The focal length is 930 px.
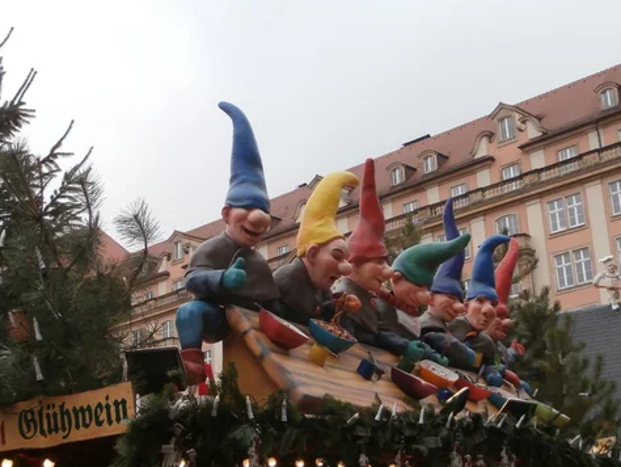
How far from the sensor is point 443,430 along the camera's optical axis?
24.0 feet

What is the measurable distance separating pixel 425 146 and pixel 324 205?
39.9 meters

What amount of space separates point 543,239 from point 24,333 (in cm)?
3465

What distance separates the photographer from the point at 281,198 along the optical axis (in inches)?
2044

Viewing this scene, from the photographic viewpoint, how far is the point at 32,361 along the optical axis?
246 inches

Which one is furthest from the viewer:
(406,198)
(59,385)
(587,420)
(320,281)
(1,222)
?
(406,198)

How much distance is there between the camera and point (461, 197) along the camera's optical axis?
41.1 meters

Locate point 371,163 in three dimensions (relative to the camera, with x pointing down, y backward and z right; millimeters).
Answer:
(-707, -9402, 614)

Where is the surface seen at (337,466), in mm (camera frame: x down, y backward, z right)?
(1762, -7050, 204)

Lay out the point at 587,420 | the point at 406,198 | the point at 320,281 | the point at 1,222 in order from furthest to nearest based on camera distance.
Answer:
the point at 406,198
the point at 587,420
the point at 320,281
the point at 1,222

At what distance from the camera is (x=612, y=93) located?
132 ft

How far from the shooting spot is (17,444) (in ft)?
20.1

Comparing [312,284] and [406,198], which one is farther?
[406,198]

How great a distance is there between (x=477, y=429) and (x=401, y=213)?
1478 inches

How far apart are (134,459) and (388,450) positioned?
218 cm

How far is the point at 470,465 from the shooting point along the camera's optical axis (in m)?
7.72

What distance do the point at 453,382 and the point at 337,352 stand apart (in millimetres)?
1609

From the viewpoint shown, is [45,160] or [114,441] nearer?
[114,441]

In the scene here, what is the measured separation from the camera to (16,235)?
670 centimetres

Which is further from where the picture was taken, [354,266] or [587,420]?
[587,420]

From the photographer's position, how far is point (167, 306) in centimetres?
2543

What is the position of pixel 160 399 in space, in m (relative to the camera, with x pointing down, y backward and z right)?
(1.00, -5.62, -0.91)

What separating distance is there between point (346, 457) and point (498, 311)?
6515 mm
